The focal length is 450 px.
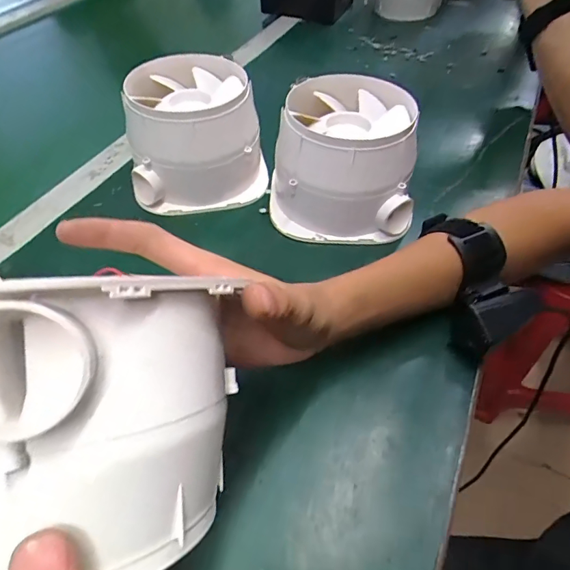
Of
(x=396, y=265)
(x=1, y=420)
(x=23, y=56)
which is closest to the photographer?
(x=1, y=420)

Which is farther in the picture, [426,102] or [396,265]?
[426,102]

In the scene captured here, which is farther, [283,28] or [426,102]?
[283,28]

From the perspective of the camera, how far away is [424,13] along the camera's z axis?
0.782 meters

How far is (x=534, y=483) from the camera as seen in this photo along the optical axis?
1.008m

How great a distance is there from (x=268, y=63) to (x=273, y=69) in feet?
0.046

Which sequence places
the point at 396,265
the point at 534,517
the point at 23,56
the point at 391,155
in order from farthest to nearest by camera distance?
the point at 23,56, the point at 534,517, the point at 391,155, the point at 396,265

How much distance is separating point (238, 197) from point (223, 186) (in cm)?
2.2

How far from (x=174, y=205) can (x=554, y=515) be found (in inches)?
42.26

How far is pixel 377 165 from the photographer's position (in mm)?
368

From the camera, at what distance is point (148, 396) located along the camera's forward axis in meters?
0.143

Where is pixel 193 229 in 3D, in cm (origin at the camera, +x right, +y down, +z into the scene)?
(-8.8, -5.4, 42.8)

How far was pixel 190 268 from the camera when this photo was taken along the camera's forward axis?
249 millimetres

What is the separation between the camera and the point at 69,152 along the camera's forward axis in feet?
4.694

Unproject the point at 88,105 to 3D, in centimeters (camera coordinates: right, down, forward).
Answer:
(-59.4, -54.3, 135.6)

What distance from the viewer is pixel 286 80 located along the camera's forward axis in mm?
701

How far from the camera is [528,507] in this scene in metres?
0.998

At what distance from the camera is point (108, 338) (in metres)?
0.136

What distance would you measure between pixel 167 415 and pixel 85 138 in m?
1.493

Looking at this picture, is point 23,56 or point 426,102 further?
point 23,56

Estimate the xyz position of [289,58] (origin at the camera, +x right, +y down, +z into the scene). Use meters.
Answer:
(0.007, -0.339, 0.669)

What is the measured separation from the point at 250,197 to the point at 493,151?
301mm

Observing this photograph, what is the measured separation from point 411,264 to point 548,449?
95.8cm
